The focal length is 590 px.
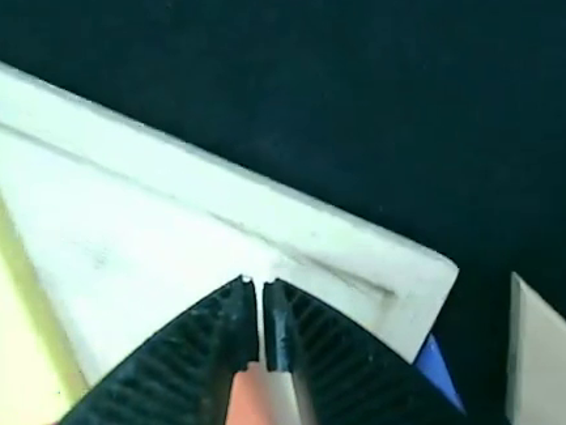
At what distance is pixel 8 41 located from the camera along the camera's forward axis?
0.133 m

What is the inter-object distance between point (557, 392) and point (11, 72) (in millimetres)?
138

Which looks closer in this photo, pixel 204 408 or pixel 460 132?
pixel 204 408

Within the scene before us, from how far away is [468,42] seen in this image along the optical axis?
12.4cm

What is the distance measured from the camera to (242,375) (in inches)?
5.20

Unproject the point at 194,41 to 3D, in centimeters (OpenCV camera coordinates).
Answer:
(-1.9, -3.7, 12.9)

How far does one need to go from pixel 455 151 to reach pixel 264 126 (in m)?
0.042

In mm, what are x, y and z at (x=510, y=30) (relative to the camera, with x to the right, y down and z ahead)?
(48, -38, 123)

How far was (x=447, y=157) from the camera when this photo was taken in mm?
128

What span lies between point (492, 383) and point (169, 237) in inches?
3.21

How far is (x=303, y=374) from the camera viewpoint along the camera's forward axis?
10.3 cm

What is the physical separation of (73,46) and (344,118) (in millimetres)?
61

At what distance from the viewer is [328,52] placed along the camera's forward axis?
127 mm

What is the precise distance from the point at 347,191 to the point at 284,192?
14 mm

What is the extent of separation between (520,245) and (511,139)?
0.077 feet

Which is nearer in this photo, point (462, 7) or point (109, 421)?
point (109, 421)

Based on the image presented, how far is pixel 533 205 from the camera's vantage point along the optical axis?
0.129 metres

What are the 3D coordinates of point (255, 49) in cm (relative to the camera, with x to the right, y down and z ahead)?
(-0.6, -3.5, 12.8)

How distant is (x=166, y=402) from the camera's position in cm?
9.5

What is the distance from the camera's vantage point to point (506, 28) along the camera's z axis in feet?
0.404
